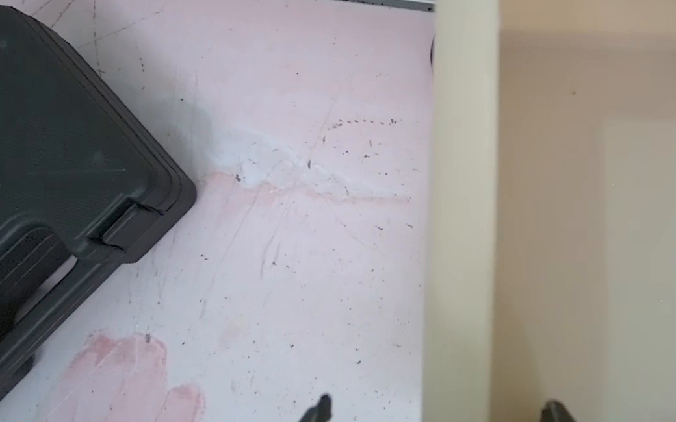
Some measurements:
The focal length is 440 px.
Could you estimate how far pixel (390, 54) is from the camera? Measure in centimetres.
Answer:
35.9 centimetres
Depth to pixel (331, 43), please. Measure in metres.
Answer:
0.372 metres
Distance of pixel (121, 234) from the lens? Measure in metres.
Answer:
0.331 metres
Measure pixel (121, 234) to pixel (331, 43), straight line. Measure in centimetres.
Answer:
20.2 centimetres
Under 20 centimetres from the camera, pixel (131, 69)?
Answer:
no
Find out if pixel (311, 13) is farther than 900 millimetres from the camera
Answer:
no
